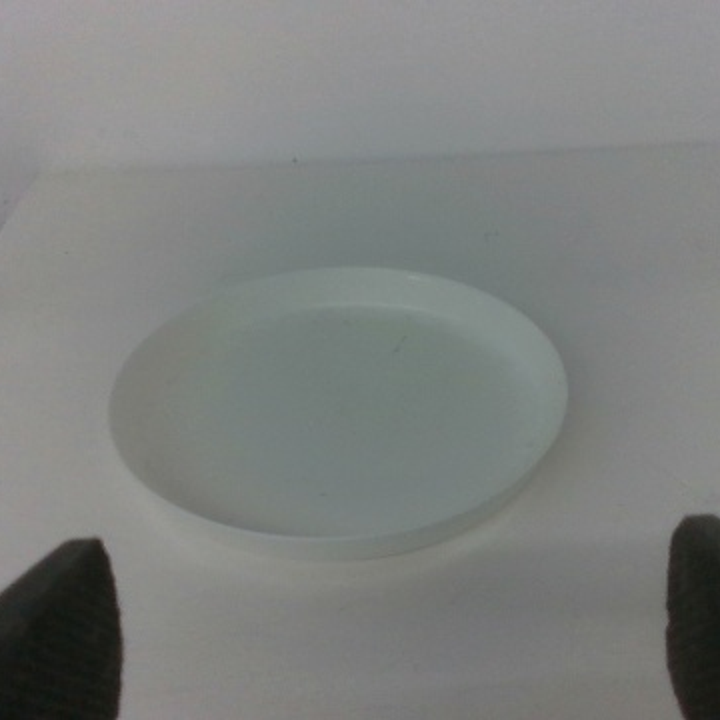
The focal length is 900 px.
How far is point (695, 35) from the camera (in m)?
0.596
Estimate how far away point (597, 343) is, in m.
0.431
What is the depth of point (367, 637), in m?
0.289
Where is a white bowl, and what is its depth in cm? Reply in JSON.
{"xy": [339, 407], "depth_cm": 38.9}
